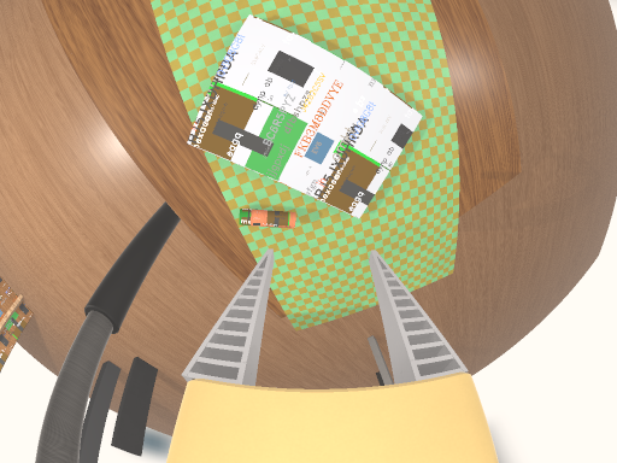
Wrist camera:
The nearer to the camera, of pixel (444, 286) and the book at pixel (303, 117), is the book at pixel (303, 117).
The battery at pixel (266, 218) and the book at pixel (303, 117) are 126 millimeters apart.
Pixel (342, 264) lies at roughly 370 millimeters from the camera.
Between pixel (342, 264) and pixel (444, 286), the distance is 1386 millimeters.
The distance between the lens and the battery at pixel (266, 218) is 291 millimeters.
